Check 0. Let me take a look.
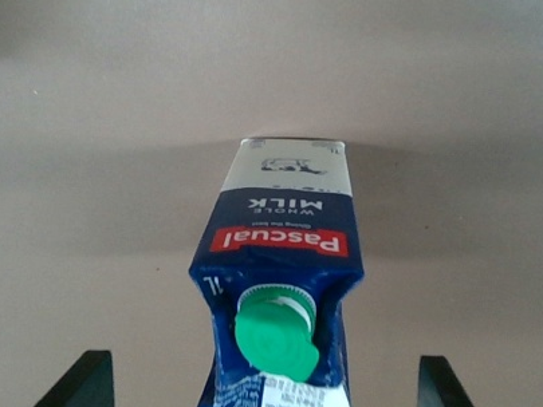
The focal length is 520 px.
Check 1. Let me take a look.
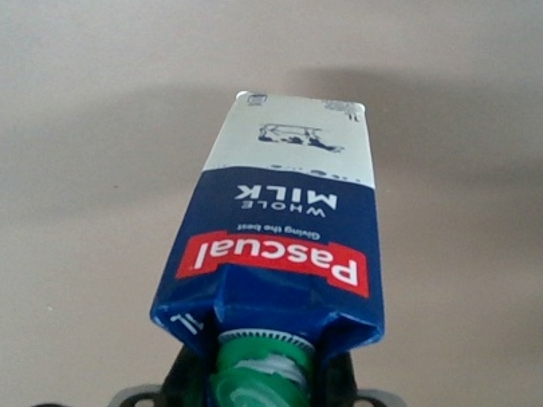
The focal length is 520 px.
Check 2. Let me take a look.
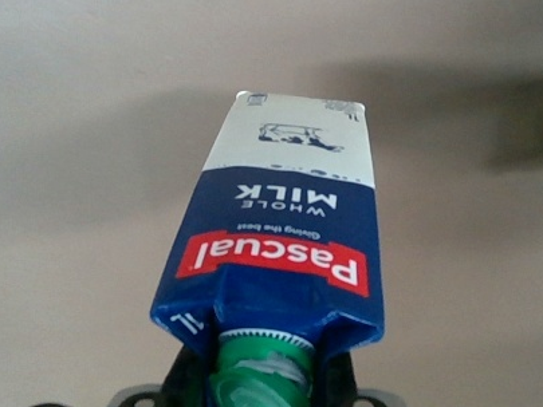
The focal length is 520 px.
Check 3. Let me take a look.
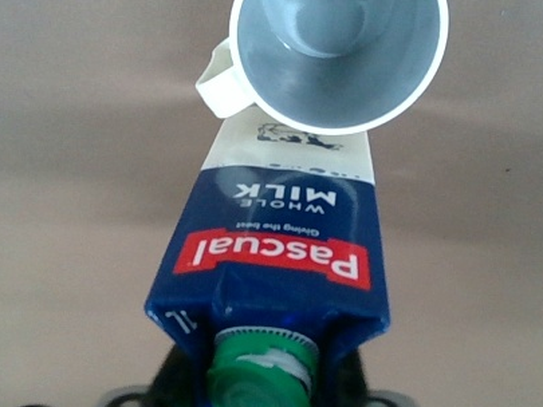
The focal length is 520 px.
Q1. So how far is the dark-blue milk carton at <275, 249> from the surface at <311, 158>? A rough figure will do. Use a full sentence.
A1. As the crow flies, the dark-blue milk carton at <275, 249> to the surface at <311, 158> is 0.06 meters.

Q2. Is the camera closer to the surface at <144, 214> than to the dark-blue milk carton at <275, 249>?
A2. no

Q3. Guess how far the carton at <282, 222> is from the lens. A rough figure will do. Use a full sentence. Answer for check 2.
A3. Measured from the camera, the carton at <282, 222> is 0.17 meters away.

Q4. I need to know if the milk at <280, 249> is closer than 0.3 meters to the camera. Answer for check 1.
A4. yes

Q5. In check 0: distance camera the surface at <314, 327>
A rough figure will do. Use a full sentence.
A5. Relative to the camera, the surface at <314, 327> sits at a depth of 0.20 meters.

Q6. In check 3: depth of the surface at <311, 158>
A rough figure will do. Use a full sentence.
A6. The surface at <311, 158> is at a depth of 0.20 meters.

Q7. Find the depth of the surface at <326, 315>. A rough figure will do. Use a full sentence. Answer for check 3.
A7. Along the camera's viewing axis, the surface at <326, 315> is 0.13 meters out.

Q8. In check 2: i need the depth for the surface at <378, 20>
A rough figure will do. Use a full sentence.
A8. Relative to the camera, the surface at <378, 20> sits at a depth of 0.41 meters.

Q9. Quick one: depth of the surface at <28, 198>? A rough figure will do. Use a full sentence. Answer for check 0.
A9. The surface at <28, 198> is at a depth of 0.41 meters.

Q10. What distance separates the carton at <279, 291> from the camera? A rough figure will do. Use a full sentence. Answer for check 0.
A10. Along the camera's viewing axis, the carton at <279, 291> is 0.20 meters out.

